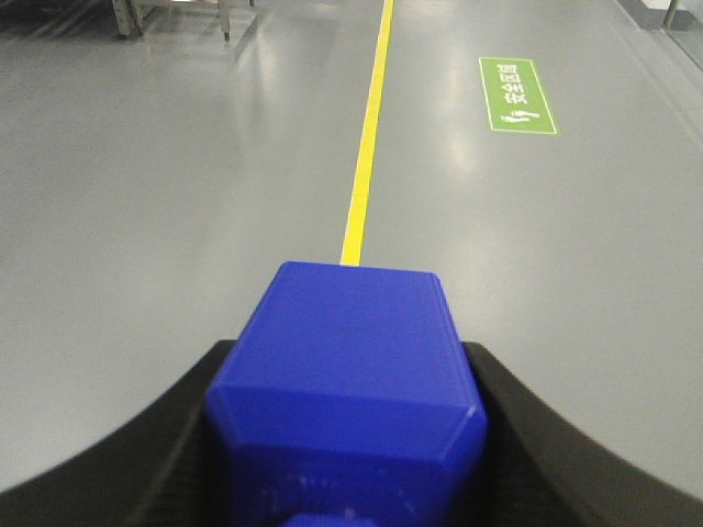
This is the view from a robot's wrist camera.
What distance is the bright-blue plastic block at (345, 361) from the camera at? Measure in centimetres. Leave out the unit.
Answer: 10.0
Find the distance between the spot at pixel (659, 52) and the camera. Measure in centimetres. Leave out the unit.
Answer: 292.5
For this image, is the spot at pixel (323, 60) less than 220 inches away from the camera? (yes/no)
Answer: Yes
